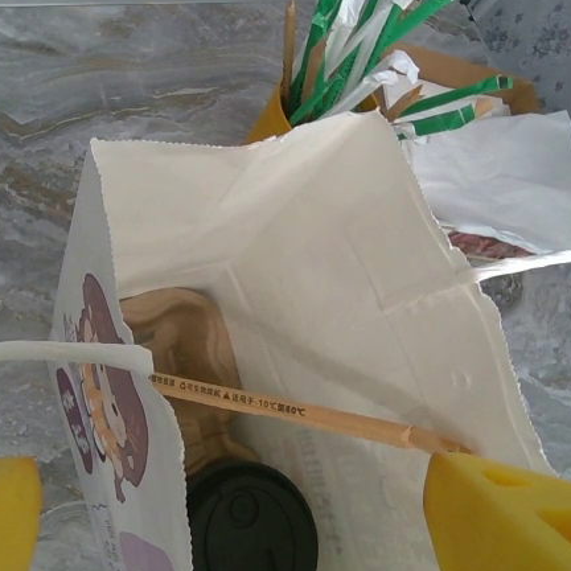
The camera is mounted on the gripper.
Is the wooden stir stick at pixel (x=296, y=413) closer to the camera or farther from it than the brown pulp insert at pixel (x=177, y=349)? Closer.
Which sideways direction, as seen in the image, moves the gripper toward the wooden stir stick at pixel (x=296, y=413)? Right.
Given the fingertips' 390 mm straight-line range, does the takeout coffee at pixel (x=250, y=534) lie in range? Yes.
